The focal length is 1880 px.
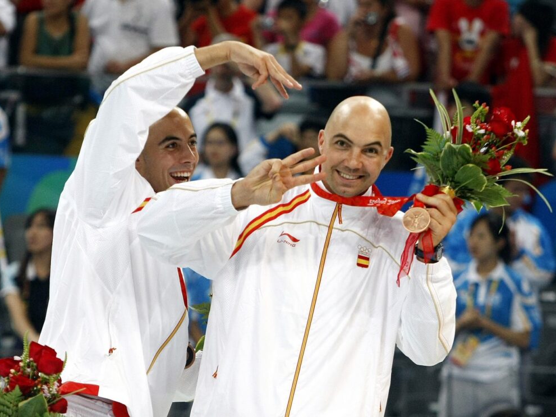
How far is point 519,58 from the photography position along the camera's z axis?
755 inches

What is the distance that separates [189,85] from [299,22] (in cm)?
1104

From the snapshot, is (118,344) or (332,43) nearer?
(118,344)

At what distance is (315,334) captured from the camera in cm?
841

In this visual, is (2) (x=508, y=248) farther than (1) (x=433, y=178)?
Yes

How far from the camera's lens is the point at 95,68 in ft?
63.6

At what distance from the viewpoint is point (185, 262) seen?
8664 mm

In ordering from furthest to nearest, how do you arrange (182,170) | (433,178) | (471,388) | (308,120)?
1. (308,120)
2. (471,388)
3. (182,170)
4. (433,178)

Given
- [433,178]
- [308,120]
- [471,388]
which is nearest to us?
[433,178]

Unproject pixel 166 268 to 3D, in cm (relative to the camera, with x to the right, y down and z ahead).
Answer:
(-55, 30, 928)

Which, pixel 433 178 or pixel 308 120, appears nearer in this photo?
pixel 433 178

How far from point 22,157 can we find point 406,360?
513 cm

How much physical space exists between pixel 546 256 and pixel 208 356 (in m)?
9.47

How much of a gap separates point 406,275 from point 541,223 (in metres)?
10.5

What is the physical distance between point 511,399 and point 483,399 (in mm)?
245

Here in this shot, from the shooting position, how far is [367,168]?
8.55 meters

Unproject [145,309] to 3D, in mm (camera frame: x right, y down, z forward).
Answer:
(-640, 488, 9102)

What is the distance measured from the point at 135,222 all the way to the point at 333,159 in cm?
108

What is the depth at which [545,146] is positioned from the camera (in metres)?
18.7

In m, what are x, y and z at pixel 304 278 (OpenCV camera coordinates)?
(0.12, 0.32, 8.55)

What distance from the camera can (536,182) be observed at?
61.6 feet

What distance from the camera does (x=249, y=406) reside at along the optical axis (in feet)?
27.3

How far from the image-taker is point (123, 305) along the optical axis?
8.83 meters
